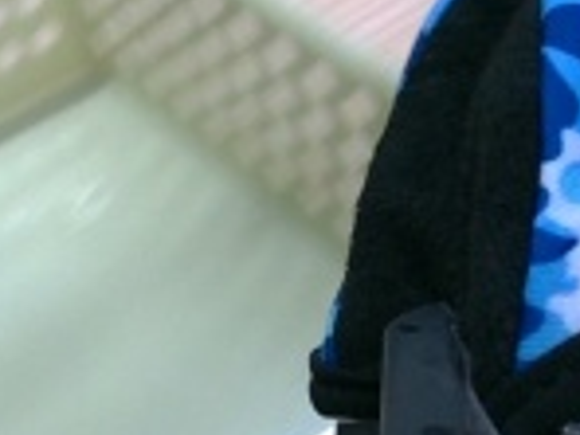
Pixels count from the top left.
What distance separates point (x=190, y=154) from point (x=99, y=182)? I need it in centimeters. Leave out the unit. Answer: 3.2
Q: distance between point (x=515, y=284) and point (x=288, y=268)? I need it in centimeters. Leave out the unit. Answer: 19.9
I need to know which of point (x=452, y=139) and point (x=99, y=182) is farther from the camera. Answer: point (x=99, y=182)
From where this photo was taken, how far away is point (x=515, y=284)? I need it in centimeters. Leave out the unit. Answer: 8.9
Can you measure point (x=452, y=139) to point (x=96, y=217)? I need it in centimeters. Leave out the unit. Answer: 21.7
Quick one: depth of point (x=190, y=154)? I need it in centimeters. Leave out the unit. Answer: 31.6
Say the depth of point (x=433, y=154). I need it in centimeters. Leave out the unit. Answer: 10.3
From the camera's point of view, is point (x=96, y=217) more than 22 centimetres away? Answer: Yes.
